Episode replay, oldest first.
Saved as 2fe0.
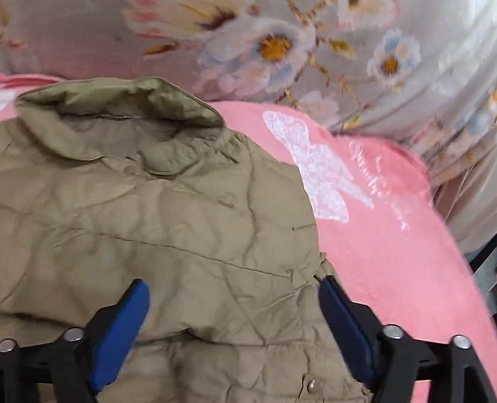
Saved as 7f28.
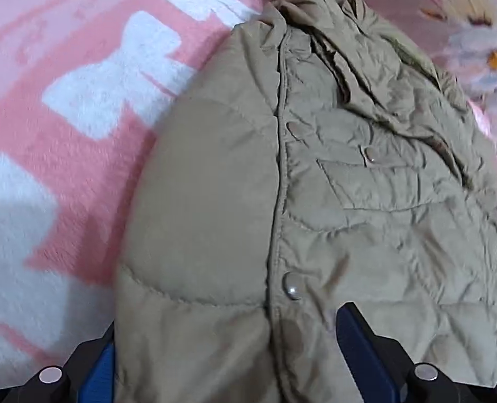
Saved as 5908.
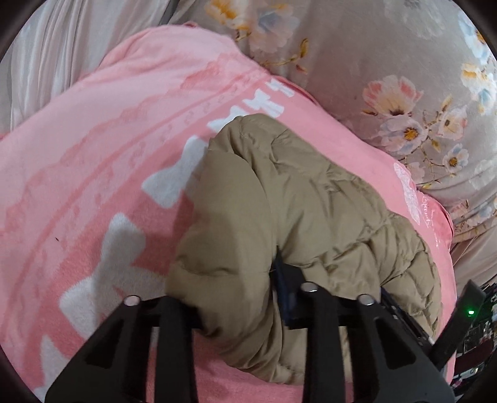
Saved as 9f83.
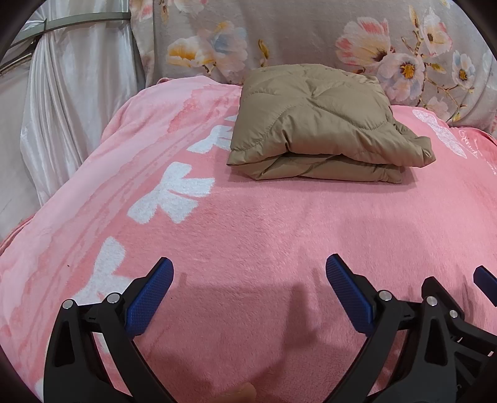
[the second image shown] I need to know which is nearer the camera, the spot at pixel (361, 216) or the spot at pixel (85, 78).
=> The spot at pixel (85, 78), I think.
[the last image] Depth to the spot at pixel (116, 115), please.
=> About 0.454 m.
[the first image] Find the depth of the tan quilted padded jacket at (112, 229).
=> Its depth is about 0.216 m.
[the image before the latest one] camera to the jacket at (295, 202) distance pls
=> The depth is 0.170 m.
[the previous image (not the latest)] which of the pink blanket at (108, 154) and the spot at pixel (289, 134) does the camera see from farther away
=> The spot at pixel (289, 134), I'd say.
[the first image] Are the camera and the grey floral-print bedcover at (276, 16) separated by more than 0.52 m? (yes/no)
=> No.
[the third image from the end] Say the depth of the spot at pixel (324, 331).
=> Roughly 0.125 m.
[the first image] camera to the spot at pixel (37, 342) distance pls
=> That's 0.115 m.
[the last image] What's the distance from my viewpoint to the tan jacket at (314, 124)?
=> Looks like 0.167 m.
